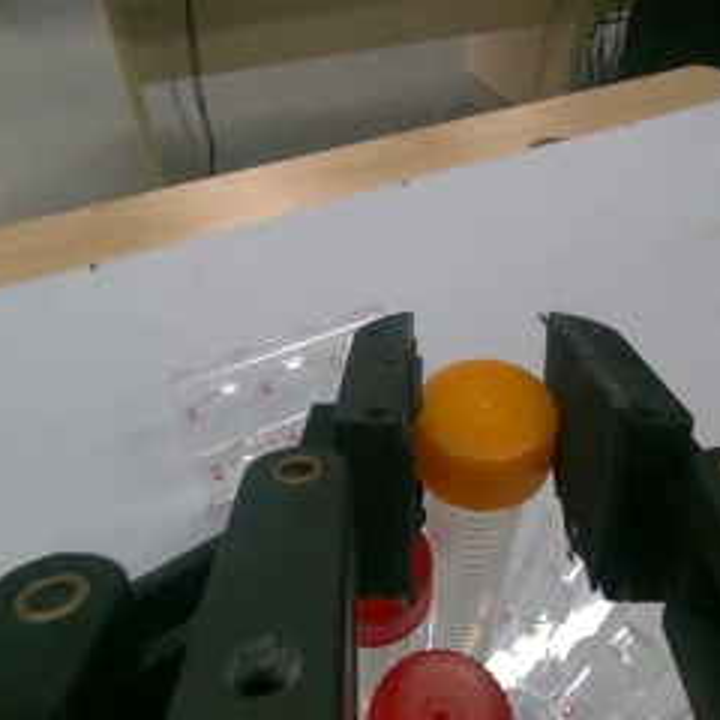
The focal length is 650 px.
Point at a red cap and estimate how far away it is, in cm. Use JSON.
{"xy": [439, 685], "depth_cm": 7.9}
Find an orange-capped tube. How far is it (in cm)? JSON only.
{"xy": [487, 427], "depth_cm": 9.7}
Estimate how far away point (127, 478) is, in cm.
26.8
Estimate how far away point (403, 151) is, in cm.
50.7
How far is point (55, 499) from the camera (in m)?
0.259
